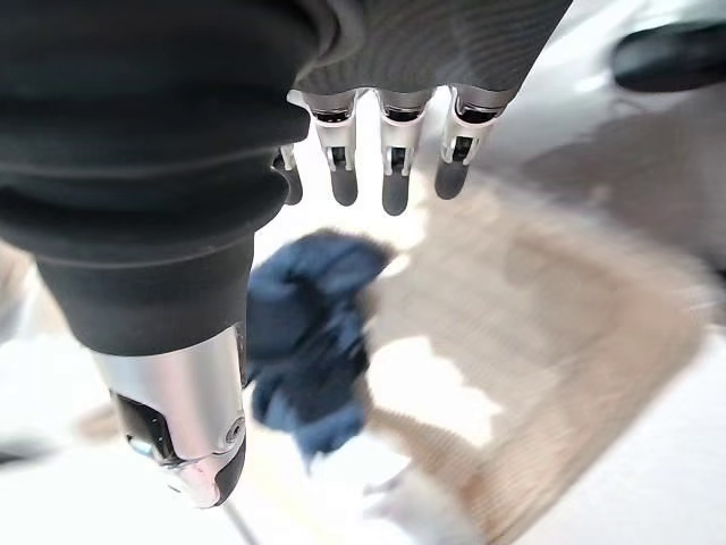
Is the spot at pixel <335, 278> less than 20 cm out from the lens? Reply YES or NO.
NO
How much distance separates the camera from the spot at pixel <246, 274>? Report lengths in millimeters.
74
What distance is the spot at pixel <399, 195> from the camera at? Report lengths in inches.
7.0
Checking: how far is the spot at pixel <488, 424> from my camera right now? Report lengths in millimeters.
317
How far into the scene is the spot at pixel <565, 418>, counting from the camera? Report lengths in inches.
11.4
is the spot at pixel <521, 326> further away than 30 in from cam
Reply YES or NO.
NO
